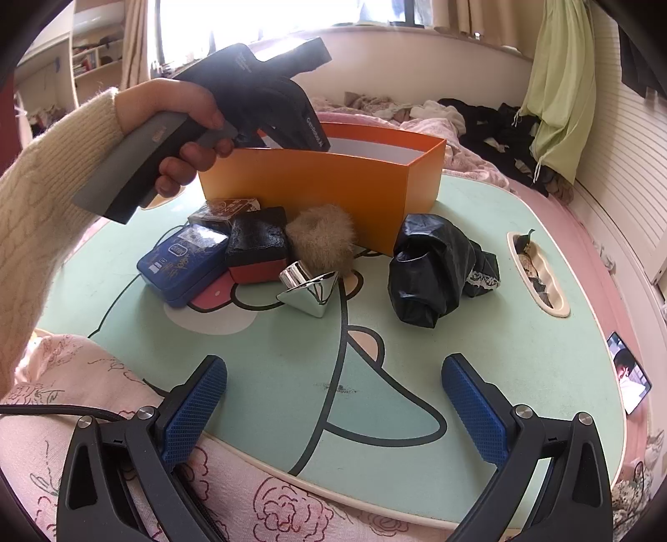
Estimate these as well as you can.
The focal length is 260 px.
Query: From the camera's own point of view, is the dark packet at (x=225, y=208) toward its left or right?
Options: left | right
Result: left
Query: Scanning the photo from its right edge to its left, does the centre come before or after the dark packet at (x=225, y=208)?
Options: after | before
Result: before
